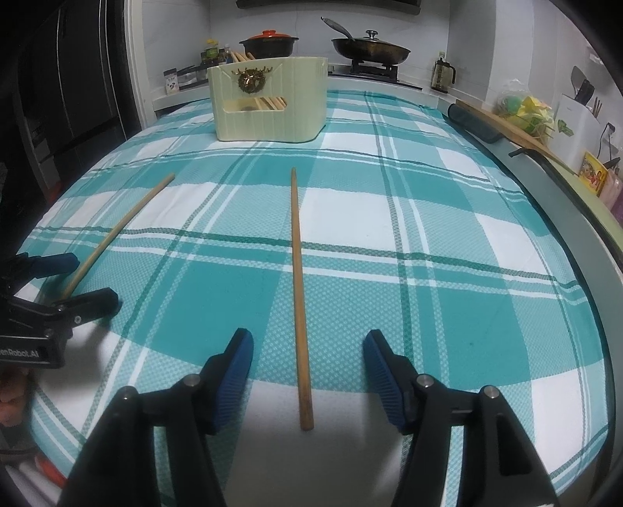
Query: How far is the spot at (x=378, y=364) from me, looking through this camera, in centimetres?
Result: About 9 centimetres.
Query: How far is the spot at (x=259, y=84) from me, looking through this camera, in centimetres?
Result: About 23 centimetres.
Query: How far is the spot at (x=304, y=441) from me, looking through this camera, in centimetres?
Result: About 9 centimetres.
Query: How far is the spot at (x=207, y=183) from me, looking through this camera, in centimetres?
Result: About 22 centimetres.
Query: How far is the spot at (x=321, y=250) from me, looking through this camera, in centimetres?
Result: About 16 centimetres.
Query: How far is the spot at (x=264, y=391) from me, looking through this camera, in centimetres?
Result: About 10 centimetres.
